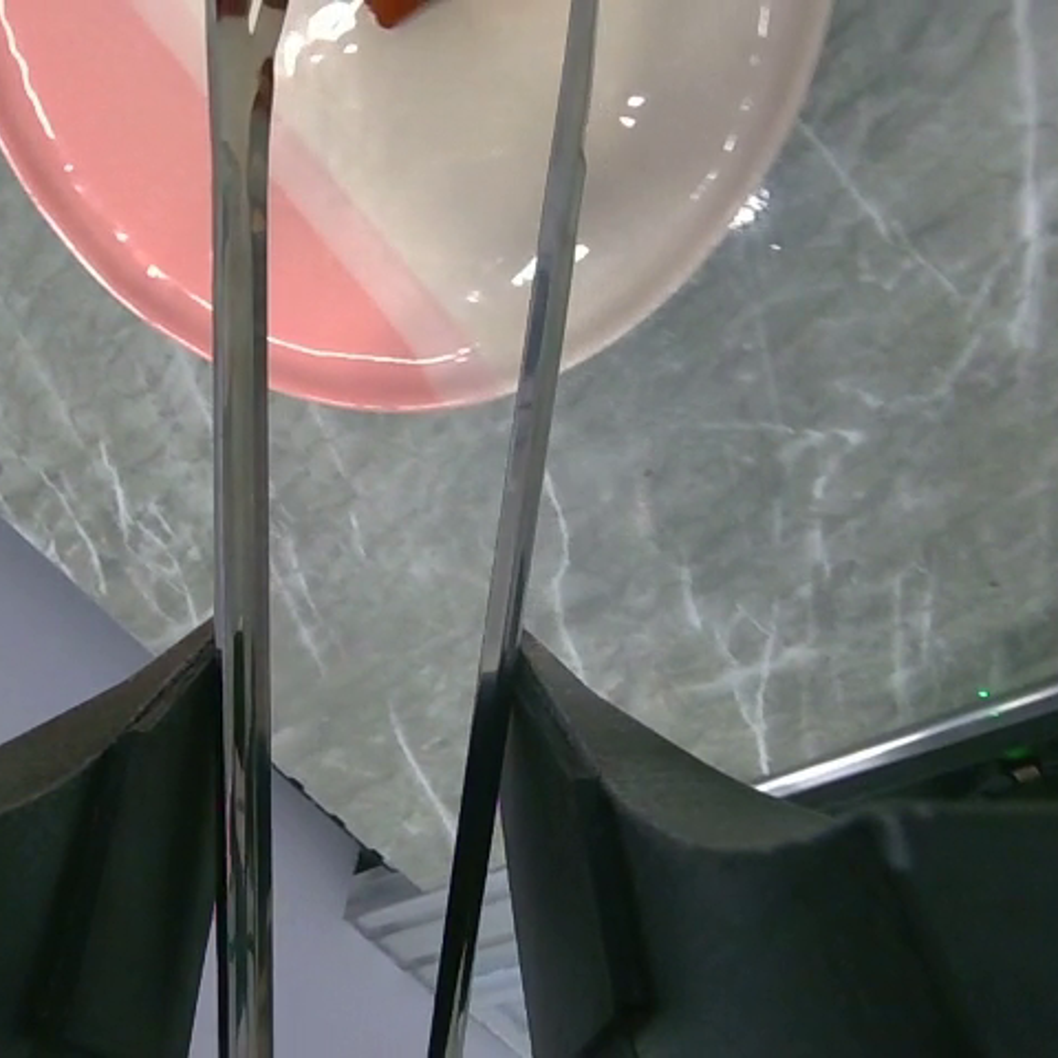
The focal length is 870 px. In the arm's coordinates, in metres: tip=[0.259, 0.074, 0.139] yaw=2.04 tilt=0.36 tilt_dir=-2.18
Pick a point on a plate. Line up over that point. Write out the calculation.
Plate: pixel (411, 137)
Going straight down, the gripper lands at: (461, 379)
Offset right in the image ≈ -0.016 m
Offset up in the image ≈ 0.063 m
Image right, in the arm's axes = (cos(yaw), sin(yaw)) = (cos(2.04), sin(2.04)) = (-0.452, 0.892)
Image up, in the arm's axes = (-sin(yaw), cos(yaw)) = (-0.892, -0.452)
Move = offset right * image right + offset up * image up = -0.016 * (-0.452, 0.892) + 0.063 * (-0.892, -0.452) = (-0.049, -0.043) m
New position = tip + move = (0.259, 0.074) + (-0.049, -0.043) = (0.210, 0.031) m
Distance to move = sqrt((-0.049)^2 + (-0.043)^2) = 0.065 m
Lined up before the move (within 0.02 m)? 0.065 >= 0.02, so no
